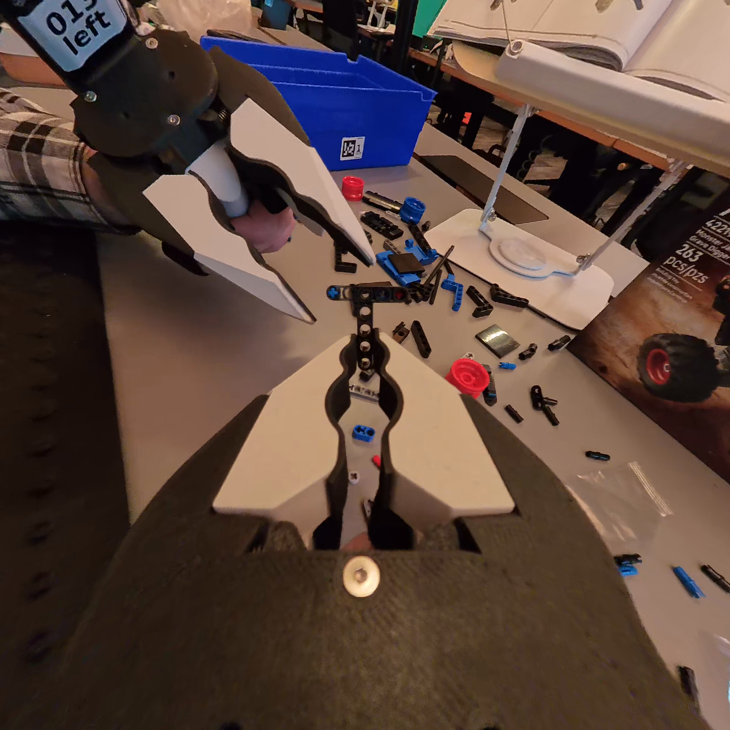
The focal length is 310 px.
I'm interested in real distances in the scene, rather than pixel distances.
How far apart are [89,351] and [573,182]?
8.111 feet

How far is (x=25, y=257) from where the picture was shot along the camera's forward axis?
0.23m

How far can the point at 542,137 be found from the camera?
1531mm

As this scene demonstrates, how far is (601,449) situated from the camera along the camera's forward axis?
23.9cm

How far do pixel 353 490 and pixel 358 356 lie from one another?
0.311 ft

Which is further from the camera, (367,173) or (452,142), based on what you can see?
(452,142)

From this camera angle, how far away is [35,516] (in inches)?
5.45

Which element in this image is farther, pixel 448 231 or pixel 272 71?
pixel 272 71

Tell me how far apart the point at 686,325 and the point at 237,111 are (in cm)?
32.3

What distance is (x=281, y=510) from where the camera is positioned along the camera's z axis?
0.207ft

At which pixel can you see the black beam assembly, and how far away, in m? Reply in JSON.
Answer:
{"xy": [365, 306], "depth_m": 0.141}

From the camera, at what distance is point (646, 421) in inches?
10.40

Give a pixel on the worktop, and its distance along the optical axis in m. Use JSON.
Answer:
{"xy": [205, 355], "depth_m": 0.231}

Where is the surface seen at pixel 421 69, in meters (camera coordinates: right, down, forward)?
(0.376, -1.956, 2.026)

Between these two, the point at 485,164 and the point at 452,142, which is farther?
the point at 452,142

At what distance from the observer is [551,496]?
6.6 centimetres

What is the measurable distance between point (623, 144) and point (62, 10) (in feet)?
5.92

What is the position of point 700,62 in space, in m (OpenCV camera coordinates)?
(0.240, -0.216, 0.219)

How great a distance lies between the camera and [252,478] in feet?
0.23
